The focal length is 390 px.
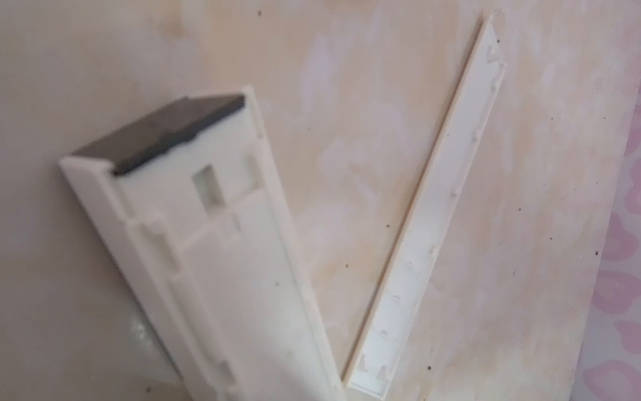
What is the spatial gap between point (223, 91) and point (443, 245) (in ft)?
0.422

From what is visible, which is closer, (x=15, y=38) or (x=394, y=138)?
(x=15, y=38)

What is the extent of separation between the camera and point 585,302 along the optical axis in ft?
1.566

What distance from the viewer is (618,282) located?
0.545 meters

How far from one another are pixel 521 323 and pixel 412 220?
19.7 cm

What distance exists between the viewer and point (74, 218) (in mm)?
66

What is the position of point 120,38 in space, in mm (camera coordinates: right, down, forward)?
(-37, -28, 70)

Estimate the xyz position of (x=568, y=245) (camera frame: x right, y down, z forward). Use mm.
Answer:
(213, 38, 369)

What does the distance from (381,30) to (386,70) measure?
0.037 feet

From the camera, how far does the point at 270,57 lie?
9.7cm

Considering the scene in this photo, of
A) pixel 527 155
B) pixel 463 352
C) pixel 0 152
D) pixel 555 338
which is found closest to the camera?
pixel 0 152

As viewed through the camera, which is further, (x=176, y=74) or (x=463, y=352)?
(x=463, y=352)

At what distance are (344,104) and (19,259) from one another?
0.295 ft

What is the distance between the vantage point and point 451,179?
0.574 feet

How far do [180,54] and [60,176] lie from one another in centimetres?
3.3

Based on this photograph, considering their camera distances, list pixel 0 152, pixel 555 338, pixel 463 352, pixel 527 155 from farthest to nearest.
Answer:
pixel 555 338, pixel 527 155, pixel 463 352, pixel 0 152

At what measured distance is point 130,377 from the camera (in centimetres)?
7.7

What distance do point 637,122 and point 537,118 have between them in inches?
15.78

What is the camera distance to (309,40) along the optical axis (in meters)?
0.106

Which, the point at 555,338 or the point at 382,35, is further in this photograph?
the point at 555,338

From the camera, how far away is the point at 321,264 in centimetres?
12.0

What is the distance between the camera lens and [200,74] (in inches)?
3.27

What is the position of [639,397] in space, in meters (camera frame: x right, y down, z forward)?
(0.391, 0.230, 0.519)
